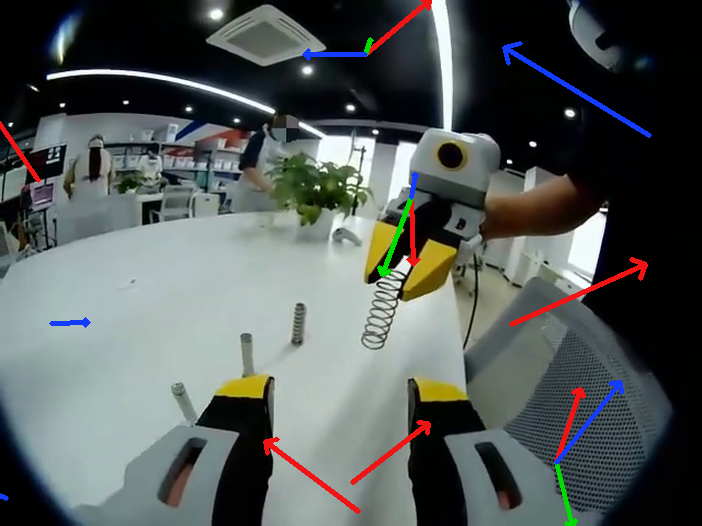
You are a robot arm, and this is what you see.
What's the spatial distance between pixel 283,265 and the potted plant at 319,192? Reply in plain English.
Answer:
Going straight from pixel 283,265 to the potted plant at 319,192 covers 14.7 in.
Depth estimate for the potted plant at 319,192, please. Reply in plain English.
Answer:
The distance from the camera to the potted plant at 319,192 is 31.5 in.
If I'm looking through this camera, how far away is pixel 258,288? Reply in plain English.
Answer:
Pixel 258,288 is at a depth of 16.2 in.
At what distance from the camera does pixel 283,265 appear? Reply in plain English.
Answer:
The camera is separated from pixel 283,265 by 21.6 in.
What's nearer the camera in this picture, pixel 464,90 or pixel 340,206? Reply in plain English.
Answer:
Comparing pixel 464,90 and pixel 340,206, the smaller distance from the camera belongs to pixel 340,206.
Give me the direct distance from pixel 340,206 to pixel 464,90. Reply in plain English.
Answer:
Going straight from pixel 340,206 to pixel 464,90 covers 127.1 in.
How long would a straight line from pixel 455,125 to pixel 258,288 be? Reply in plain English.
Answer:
The direct distance between pixel 455,125 and pixel 258,288 works out to 180.2 in.
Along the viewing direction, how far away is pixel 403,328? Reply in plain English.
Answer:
The range from the camera to pixel 403,328 is 14.3 in.
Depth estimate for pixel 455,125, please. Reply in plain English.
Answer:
The image puts pixel 455,125 at a depth of 131.7 in.
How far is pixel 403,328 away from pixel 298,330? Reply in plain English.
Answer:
Pixel 403,328 and pixel 298,330 sit about 6.9 in from each other.
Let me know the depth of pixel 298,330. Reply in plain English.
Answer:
From the look of it, pixel 298,330 is 11.1 in from the camera.
